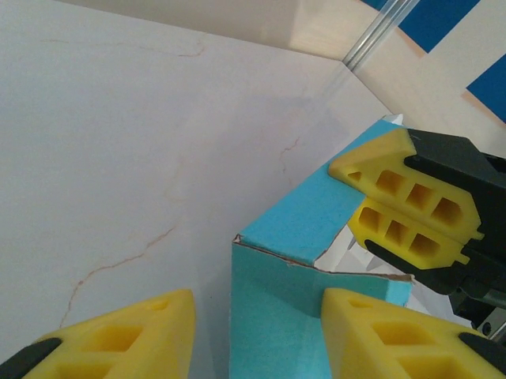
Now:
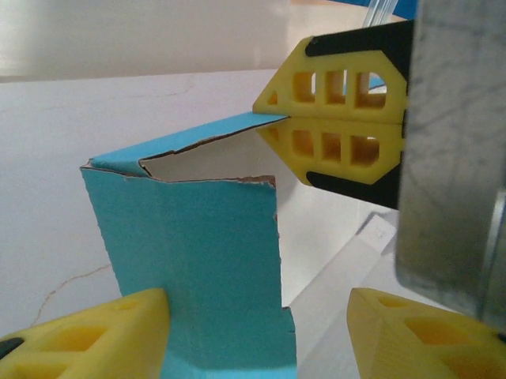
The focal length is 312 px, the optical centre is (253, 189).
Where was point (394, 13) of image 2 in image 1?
[399, 26]
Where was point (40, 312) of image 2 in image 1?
[70, 304]
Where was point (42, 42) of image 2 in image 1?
out of view
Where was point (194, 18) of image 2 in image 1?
out of view
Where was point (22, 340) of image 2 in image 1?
on the gripper
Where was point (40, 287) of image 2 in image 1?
[66, 274]
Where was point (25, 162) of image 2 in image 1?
[31, 110]
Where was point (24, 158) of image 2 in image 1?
[29, 104]
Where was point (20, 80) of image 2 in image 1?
out of view
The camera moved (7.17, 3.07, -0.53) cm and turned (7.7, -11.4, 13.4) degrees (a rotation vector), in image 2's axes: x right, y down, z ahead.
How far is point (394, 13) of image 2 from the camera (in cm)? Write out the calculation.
In image 1: (399, 26)
Lens distortion: small
Without the rotation = (399, 26) rotated by (-7.7, 11.4, -13.4) degrees = (428, 25)
Shift in x = 428 - 394 = 34 px
Pixels from centre = 428 - 253 = 175 px
Depth = (focal length * move right - pixels from centre * move ahead) / shift = (312 * 7.17 - 175 * (-0.53)) / 34 = (2237.04 - (-92.75)) / 34 = 2329.79 / 34 = 68.5 cm
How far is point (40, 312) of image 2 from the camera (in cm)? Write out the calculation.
In image 1: (70, 304)
Lens distortion: small
Without the rotation = (70, 304) rotated by (-7.7, 11.4, -13.4) degrees = (171, 375)
Shift in x = 171 - 40 = 131 px
Pixels from centre = 171 - 253 = -82 px
Depth = (focal length * move right - pixels from centre * move ahead) / shift = (312 * 7.17 - (-82) * (-0.53)) / 131 = (2237.04 - 43.46) / 131 = 2193.58 / 131 = 16.7 cm
